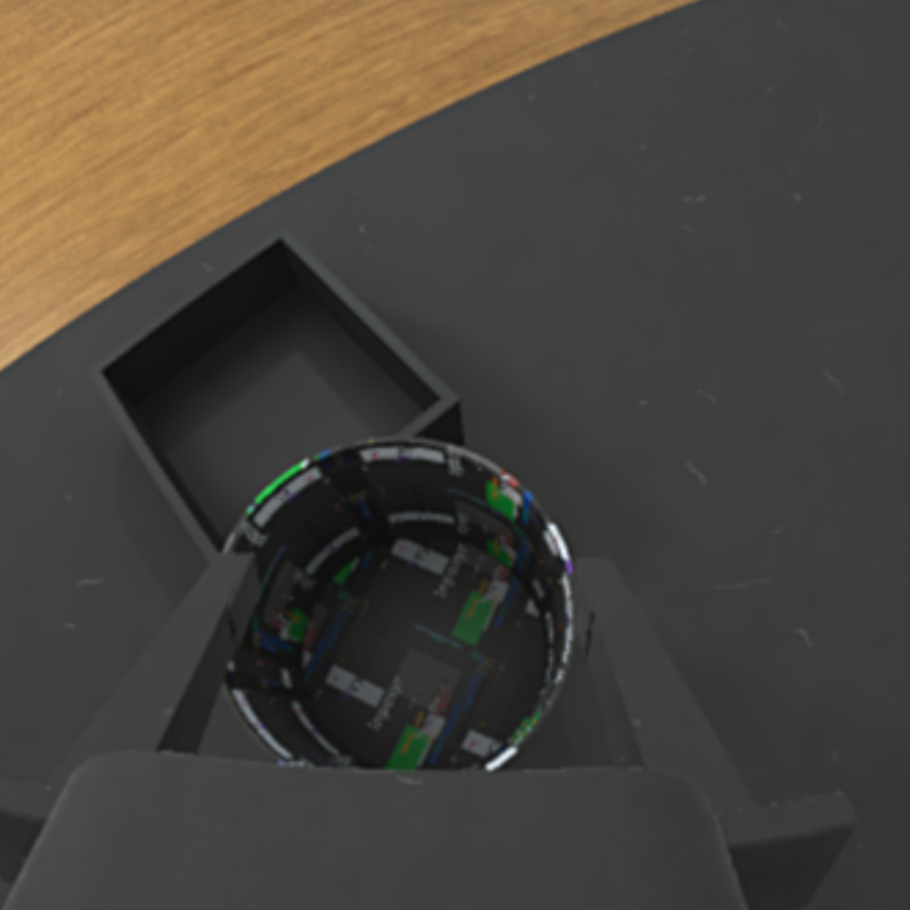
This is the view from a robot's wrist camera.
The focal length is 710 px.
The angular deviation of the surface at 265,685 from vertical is 1 deg.
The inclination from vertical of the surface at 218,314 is 0 deg.
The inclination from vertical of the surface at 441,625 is 90 deg.
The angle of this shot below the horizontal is 67 deg.
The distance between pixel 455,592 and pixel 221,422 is 0.126 metres.
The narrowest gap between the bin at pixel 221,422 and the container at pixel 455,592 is 0.009 metres.
